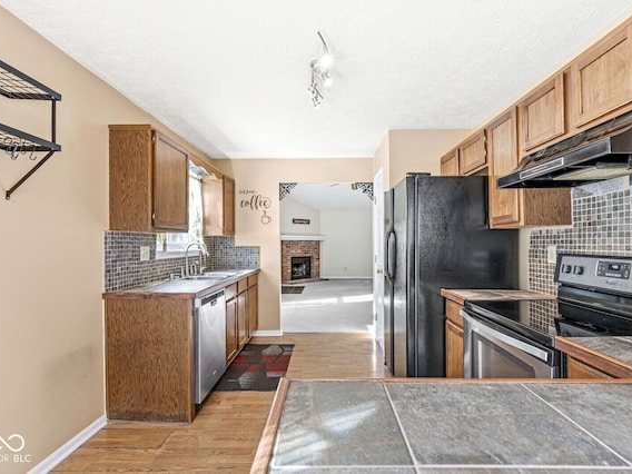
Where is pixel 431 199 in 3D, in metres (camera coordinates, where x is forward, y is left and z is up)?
(2.48, -0.83, 0.27)

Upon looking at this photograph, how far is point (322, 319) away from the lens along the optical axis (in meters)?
5.17

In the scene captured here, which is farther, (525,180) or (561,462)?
(525,180)

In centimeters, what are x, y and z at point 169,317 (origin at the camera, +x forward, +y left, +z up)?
(235, 99, -55)

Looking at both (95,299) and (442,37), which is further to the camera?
(95,299)

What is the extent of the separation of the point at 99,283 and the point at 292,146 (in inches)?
95.8

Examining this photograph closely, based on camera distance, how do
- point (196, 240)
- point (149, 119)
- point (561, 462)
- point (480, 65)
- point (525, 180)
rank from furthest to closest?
point (196, 240), point (149, 119), point (480, 65), point (525, 180), point (561, 462)

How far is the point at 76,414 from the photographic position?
2073mm

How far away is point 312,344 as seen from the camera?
13.2 ft

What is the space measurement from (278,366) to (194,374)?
43.4 inches

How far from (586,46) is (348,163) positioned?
2778mm

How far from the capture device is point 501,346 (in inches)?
63.1

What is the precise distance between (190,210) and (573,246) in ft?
11.4

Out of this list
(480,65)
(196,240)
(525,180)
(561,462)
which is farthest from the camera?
(196,240)

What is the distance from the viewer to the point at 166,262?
11.0ft

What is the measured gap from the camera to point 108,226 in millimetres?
2411

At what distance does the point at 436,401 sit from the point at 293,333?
389 centimetres

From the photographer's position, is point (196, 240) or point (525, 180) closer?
point (525, 180)

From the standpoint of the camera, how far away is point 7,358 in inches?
64.0

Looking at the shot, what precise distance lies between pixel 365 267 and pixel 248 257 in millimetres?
6645

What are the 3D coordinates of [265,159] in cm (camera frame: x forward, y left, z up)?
(450, 66, 101)

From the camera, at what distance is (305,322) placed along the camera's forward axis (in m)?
5.08

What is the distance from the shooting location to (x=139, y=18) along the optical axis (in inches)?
67.2
